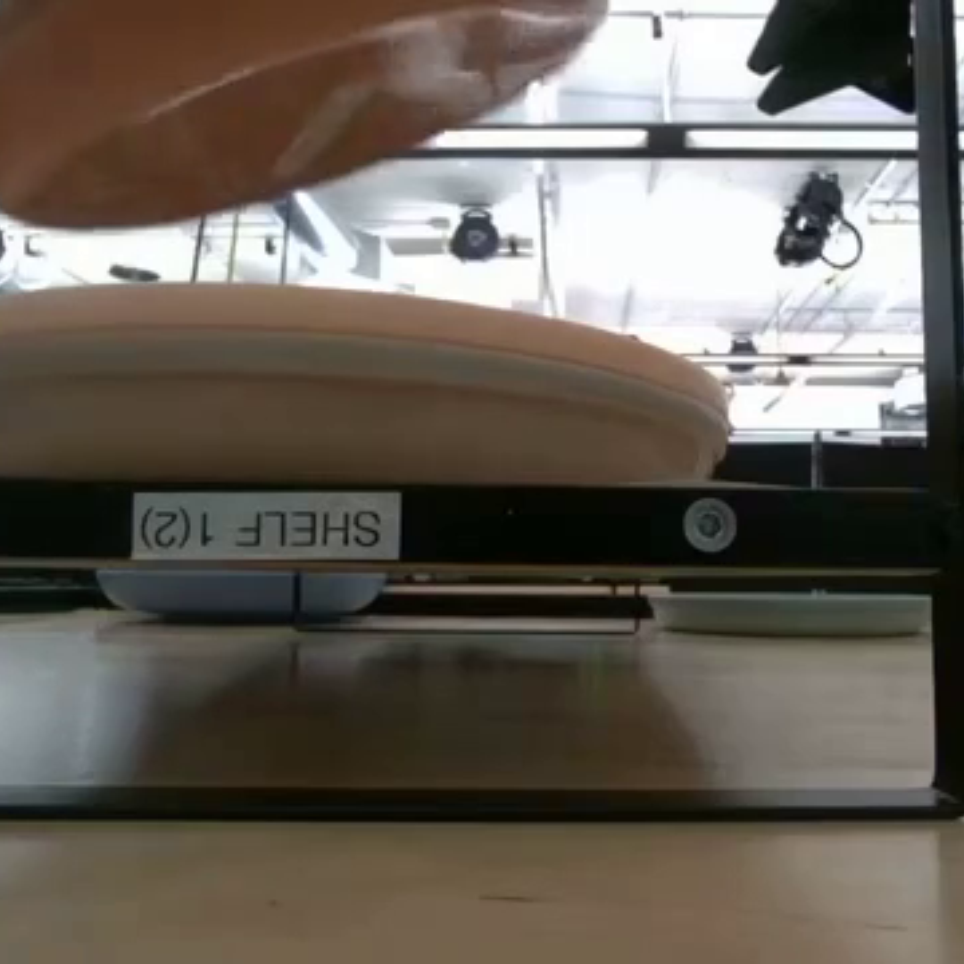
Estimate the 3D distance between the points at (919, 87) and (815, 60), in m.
0.069
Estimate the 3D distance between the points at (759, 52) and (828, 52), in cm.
5.2
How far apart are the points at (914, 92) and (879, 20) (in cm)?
4.9
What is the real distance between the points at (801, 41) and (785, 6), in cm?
1.8
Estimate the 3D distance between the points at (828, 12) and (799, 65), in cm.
4.6
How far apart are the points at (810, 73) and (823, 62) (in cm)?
0.9
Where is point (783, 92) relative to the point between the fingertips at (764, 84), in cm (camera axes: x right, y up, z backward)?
1.2, 0.1, -1.1
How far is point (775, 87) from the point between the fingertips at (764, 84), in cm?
1.7
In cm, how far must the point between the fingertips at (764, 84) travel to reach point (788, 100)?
1.7
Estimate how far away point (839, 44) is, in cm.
44.2
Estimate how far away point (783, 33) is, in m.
0.408
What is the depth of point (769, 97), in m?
0.443
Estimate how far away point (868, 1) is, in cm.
44.7
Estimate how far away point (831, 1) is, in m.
0.396
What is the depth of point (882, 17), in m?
0.444
